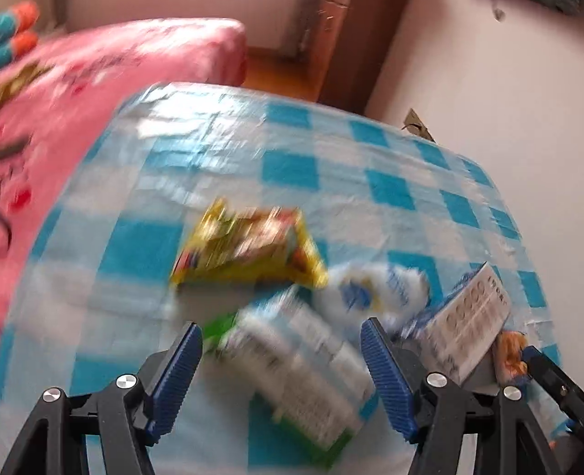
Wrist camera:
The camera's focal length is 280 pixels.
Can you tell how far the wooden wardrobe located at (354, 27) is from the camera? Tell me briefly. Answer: Close to 115.5 centimeters.
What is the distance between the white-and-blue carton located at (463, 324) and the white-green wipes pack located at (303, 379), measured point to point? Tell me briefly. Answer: Approximately 12.7 centimeters.
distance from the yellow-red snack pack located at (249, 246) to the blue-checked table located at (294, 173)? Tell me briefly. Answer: 12.2 centimeters
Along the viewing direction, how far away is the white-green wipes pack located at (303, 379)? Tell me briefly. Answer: Somewhere near 13.0 centimeters.
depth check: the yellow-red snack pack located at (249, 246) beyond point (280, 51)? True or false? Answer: false
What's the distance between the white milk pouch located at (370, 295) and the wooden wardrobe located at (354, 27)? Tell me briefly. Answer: Close to 153.6 centimeters.
